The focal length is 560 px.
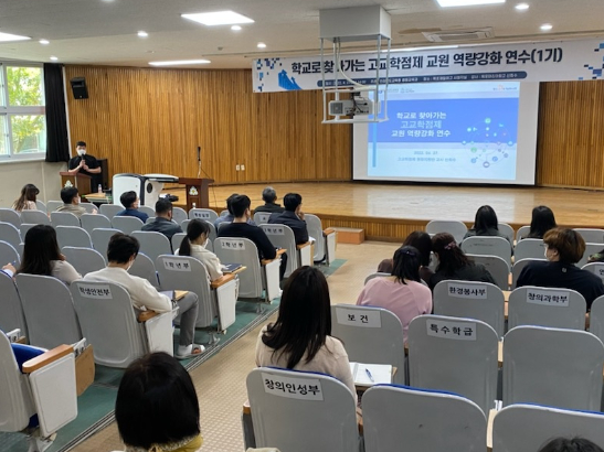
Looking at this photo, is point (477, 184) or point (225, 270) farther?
point (477, 184)

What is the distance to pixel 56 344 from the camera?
397cm

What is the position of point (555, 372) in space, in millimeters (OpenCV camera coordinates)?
(1232, 708, 2774)

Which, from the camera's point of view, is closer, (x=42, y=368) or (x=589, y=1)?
(x=42, y=368)

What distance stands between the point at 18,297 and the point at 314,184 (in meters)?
10.6

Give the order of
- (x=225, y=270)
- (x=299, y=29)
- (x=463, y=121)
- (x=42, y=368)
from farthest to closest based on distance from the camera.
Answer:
(x=463, y=121) > (x=299, y=29) > (x=225, y=270) > (x=42, y=368)

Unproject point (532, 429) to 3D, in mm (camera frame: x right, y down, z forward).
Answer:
(762, 672, 1892)

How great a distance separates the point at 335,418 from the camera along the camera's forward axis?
7.20 ft

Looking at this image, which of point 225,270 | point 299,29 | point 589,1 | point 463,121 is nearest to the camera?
point 225,270

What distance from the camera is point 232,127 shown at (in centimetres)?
1447

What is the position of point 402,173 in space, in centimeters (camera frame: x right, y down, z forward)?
(232, -122, 1300)

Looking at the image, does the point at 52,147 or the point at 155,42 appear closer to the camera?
the point at 155,42

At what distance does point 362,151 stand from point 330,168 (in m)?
1.26

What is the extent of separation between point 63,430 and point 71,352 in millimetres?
686

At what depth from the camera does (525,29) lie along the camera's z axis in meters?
8.04

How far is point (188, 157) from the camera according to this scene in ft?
46.6

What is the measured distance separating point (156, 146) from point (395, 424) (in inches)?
500

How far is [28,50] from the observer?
9819 millimetres

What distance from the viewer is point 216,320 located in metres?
4.97

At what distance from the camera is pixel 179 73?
1387cm

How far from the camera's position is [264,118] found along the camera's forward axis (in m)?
14.6

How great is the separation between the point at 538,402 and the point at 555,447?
1.88 metres

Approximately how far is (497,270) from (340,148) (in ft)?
33.1
